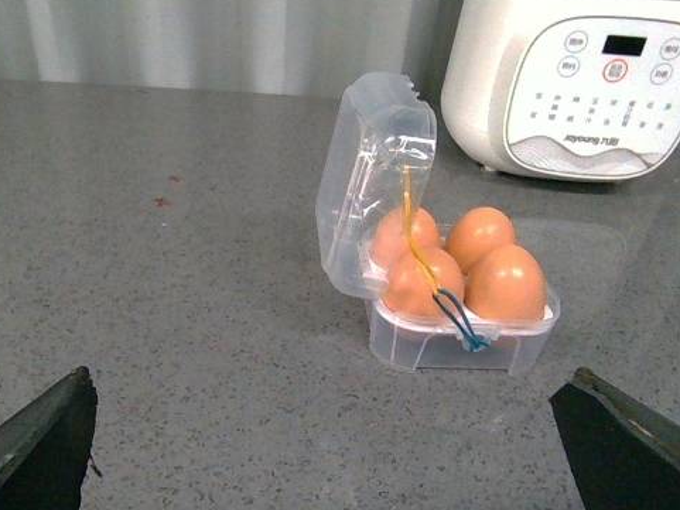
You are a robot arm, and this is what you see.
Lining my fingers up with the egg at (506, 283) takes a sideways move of 4.4 inches right.
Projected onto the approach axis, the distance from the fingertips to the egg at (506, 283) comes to 6.8 inches.
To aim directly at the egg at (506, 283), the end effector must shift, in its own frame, down.
